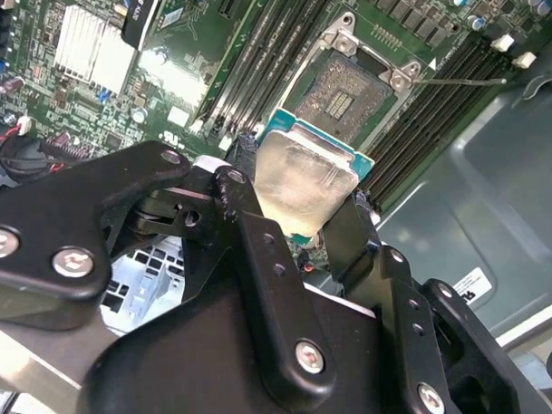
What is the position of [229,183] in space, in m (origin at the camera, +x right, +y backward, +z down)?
(-0.014, -0.108, -0.007)

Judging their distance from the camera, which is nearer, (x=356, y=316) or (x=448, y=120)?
(x=356, y=316)

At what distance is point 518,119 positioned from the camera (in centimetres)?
23.1

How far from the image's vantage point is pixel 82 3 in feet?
0.72

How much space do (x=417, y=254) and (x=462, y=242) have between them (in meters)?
0.04

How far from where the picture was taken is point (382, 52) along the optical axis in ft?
0.77

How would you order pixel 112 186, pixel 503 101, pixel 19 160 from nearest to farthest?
pixel 112 186 < pixel 503 101 < pixel 19 160

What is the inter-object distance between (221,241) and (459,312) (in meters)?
0.07

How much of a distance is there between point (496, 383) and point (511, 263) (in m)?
0.13

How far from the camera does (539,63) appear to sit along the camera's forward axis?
0.755ft

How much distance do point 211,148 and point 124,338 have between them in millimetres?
229

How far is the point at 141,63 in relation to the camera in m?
0.24

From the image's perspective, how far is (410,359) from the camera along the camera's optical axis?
75 millimetres

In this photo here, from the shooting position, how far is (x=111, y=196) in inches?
3.09

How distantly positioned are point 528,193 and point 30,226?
0.759 ft

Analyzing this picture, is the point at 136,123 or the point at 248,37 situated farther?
the point at 136,123

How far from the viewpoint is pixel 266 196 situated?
0.15 meters

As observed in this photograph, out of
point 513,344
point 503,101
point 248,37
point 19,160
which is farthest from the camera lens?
point 19,160

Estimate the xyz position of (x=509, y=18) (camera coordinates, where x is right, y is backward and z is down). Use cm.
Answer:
(14.6, -22.2, -11.8)

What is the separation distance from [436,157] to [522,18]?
0.10m

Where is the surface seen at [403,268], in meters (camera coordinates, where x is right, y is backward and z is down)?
(0.041, -0.114, 0.020)

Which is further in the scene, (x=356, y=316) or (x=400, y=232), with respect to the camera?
(x=400, y=232)

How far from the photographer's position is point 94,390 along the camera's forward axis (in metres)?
0.05
